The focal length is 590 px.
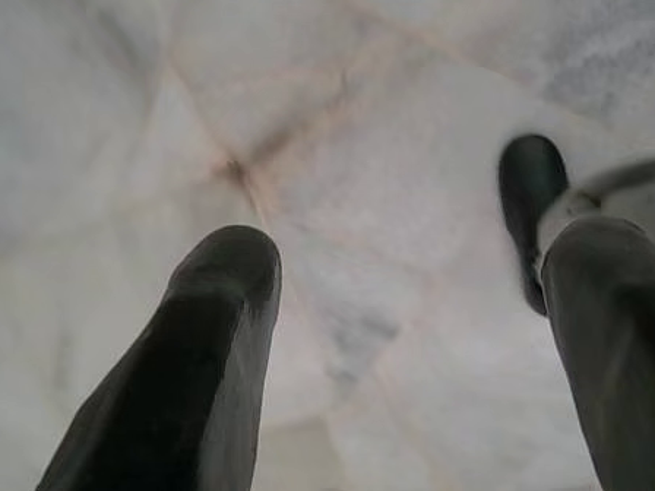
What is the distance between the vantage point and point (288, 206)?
646mm

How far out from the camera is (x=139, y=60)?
2.089ft

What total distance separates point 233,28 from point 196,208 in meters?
0.20

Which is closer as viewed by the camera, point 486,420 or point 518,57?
point 518,57

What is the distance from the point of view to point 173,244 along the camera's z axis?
68.4 cm

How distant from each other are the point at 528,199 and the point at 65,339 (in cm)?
59.0

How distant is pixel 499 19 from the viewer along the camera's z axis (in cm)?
56.1

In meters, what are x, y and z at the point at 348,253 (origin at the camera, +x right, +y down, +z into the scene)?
(0.024, 0.009, 0.644)

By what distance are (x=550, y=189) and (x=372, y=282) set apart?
21.2 cm

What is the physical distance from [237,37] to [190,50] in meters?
0.05

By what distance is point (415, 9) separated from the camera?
0.57 meters

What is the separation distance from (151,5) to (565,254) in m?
0.62

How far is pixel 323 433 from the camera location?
69.9cm

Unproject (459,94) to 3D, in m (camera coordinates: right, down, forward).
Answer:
(0.134, -0.153, 0.584)

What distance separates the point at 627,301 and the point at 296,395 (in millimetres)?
646

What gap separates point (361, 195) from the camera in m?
0.63

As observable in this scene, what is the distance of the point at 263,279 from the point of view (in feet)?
0.29

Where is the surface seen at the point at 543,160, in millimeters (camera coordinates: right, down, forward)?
(214, -85, 568)

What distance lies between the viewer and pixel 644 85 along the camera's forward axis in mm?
548

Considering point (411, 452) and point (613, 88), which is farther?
point (411, 452)
